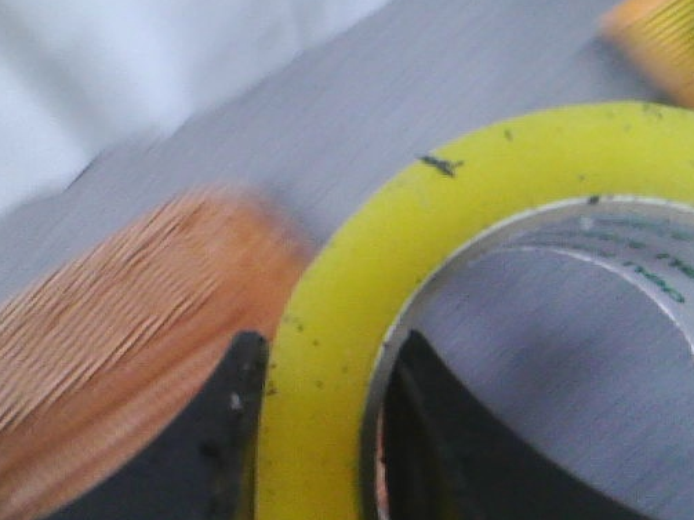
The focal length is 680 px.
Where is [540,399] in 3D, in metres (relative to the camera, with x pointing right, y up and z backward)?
(0.094, -0.068, -0.342)

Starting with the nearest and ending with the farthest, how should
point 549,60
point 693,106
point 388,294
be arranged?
point 388,294 < point 693,106 < point 549,60

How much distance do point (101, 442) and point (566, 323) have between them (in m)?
0.243

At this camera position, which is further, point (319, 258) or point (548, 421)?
point (548, 421)

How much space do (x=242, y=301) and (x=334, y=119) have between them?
0.444ft

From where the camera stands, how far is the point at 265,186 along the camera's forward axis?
1.338 ft

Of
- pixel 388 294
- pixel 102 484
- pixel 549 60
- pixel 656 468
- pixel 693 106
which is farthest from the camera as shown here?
pixel 549 60

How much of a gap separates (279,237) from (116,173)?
0.539ft

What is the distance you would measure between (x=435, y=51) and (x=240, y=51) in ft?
0.414

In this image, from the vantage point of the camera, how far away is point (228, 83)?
417 millimetres

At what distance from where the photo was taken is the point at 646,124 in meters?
0.096

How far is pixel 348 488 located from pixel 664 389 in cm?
29.5

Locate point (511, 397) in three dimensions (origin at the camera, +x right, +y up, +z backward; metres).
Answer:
(0.081, -0.068, -0.344)

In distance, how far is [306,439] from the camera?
3.08 inches

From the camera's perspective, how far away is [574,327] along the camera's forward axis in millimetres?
354

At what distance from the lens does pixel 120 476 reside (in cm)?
6.7

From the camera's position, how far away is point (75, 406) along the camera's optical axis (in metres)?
0.355

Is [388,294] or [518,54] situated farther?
[518,54]

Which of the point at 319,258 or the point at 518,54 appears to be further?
the point at 518,54

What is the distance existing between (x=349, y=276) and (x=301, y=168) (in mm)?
322

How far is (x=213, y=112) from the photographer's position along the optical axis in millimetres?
435

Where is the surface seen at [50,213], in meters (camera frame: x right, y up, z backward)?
(-0.183, 0.029, -0.416)

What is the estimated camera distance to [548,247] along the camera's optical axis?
0.136 metres
